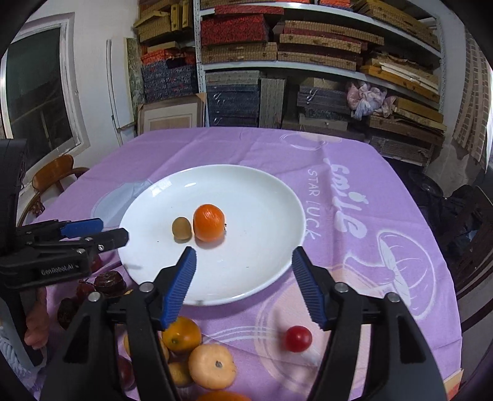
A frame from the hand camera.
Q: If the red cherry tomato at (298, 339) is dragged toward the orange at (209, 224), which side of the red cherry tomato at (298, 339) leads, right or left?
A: left
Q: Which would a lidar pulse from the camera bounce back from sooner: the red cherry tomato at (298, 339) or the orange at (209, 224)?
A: the red cherry tomato
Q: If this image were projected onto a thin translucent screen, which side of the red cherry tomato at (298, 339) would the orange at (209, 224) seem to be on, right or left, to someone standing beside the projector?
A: left
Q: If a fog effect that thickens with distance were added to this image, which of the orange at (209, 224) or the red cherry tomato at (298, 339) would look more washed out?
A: the orange
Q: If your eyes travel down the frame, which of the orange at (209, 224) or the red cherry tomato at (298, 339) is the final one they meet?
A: the red cherry tomato
